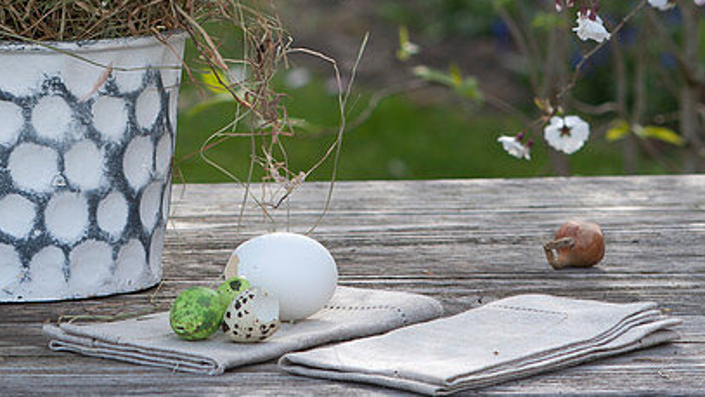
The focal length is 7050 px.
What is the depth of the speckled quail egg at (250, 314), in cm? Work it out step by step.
Edges: (221, 320), (280, 320)
True size ≈ 3.0 cm
Size in pixels = 280 − 221 = 59 px
Distance from the camera = focal length × true size / size in pixels = 7050 × 3.0 / 59 = 358.5 cm
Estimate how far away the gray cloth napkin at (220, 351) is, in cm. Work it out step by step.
Edges: (54, 349), (435, 299)
True size ≈ 19.6 cm
Size in pixels = √((435 − 54)² + (349 − 299)²) = 384 px
Distance from the camera = focal length × true size / size in pixels = 7050 × 19.6 / 384 = 359.8 cm
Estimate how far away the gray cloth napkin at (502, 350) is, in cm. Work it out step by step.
Edges: (280, 365), (676, 319)
True size ≈ 20.2 cm
Size in pixels = √((676 − 280)² + (365 − 319)²) = 399 px
Distance from the camera = focal length × true size / size in pixels = 7050 × 20.2 / 399 = 356.9 cm
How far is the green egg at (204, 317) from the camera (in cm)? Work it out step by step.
Edges: (169, 313), (225, 313)
True size ≈ 2.8 cm
Size in pixels = 225 − 169 = 56 px
Distance from the camera = focal length × true size / size in pixels = 7050 × 2.8 / 56 = 352.5 cm
